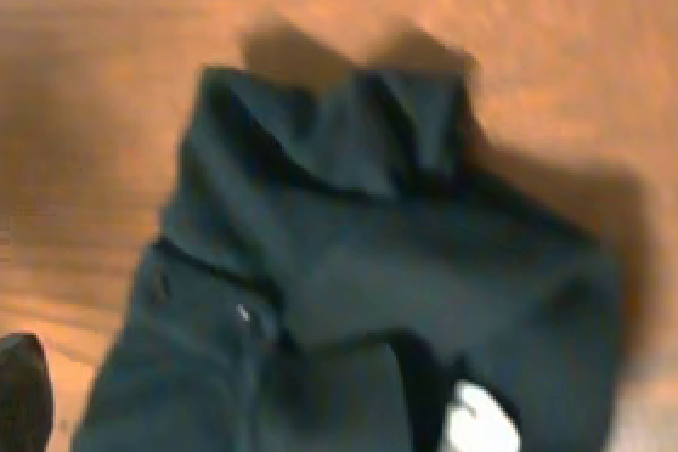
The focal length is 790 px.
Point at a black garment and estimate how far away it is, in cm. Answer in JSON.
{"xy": [360, 278], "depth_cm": 29.5}
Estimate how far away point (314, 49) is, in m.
0.381
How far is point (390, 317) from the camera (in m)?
0.295
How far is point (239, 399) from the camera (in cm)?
28.6
